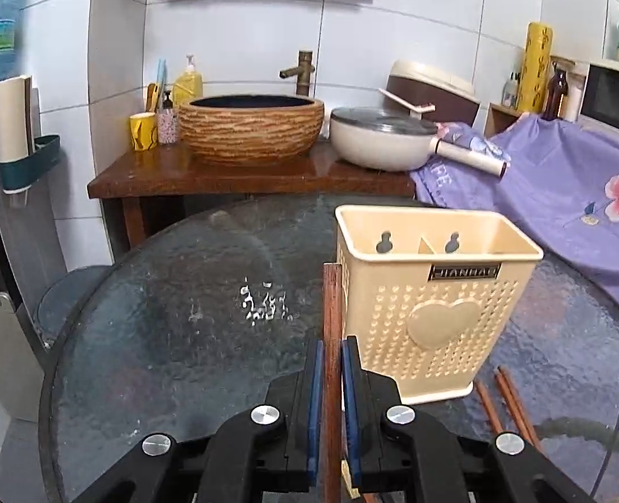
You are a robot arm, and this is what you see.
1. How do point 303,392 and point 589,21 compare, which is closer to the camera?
point 303,392
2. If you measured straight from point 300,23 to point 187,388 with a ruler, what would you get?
43.7 inches
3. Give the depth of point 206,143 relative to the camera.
30.5 inches
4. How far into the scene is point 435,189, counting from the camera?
32.3 inches
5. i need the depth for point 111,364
11.7 inches
